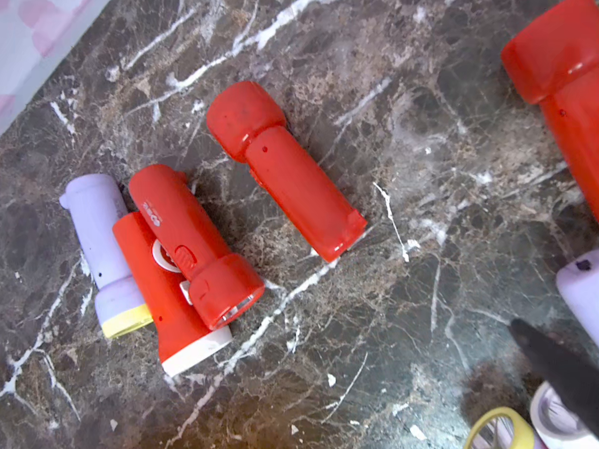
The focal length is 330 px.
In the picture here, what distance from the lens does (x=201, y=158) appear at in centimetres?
26.5

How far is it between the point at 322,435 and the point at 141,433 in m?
0.145

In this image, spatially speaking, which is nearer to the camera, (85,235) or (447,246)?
(447,246)

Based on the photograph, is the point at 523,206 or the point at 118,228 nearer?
the point at 523,206

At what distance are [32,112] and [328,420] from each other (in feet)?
1.087

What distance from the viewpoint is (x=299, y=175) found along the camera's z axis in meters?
0.196

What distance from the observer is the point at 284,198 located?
0.653 feet

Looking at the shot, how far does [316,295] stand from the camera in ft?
0.753

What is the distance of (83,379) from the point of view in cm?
30.3

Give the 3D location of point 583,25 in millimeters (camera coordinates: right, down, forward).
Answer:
(124, -81, 124)

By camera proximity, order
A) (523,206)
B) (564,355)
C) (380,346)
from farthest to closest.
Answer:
(380,346)
(523,206)
(564,355)

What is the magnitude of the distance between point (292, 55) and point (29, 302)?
29.0cm

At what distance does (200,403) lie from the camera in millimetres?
266

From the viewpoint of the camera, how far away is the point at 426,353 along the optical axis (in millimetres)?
197

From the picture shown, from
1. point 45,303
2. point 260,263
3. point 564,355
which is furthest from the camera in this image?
point 45,303

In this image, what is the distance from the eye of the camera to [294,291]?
0.778 feet

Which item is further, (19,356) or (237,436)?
(19,356)

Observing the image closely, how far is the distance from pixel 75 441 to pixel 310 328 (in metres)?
0.217

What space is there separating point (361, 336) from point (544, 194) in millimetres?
134

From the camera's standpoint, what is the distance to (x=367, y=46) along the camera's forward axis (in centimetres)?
20.9

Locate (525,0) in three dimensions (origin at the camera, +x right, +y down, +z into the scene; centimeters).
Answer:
(12.9, -11.9, 16.7)

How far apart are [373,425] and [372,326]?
2.27 inches

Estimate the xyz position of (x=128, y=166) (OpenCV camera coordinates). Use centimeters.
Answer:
(-13.0, -4.4, 28.7)
